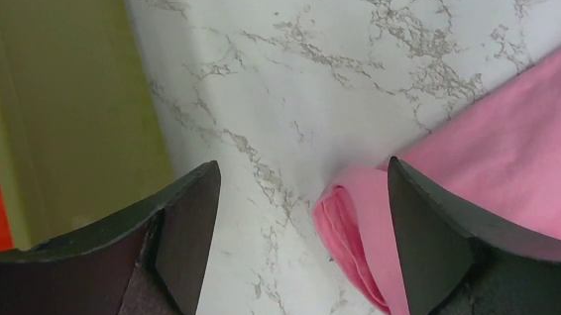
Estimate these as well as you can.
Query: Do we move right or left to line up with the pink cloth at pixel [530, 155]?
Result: right
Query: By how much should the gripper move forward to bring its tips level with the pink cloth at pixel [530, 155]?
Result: roughly 61mm
